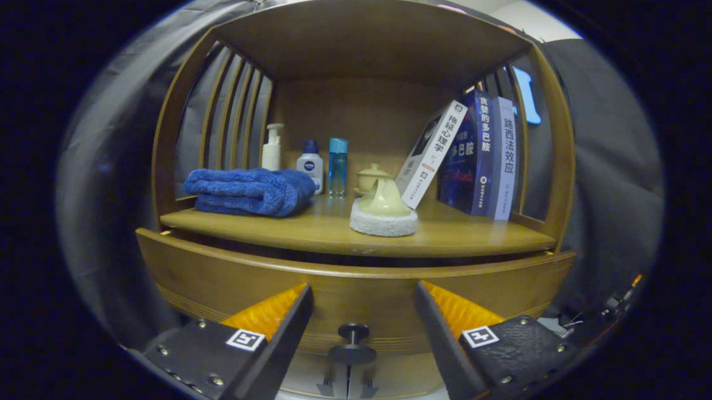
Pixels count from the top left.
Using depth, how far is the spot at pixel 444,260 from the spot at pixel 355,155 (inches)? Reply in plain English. The distance is about 15.8 inches.
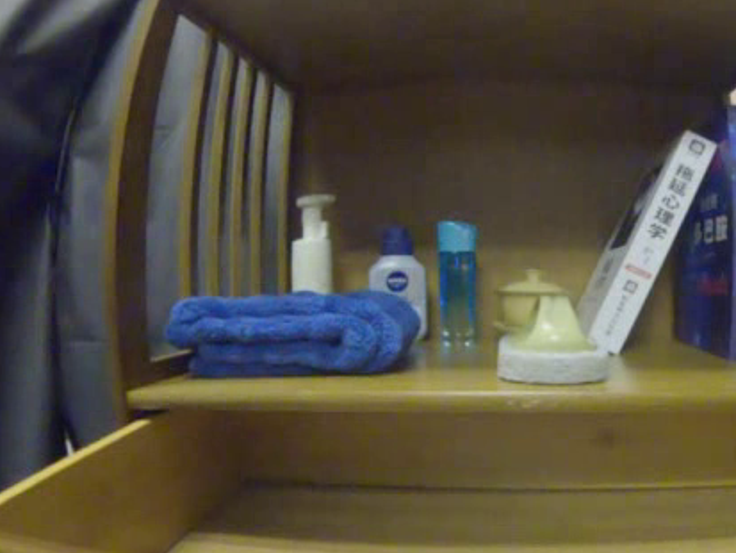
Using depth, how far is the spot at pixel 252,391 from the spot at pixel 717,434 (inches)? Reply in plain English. The distance is about 14.2 inches.
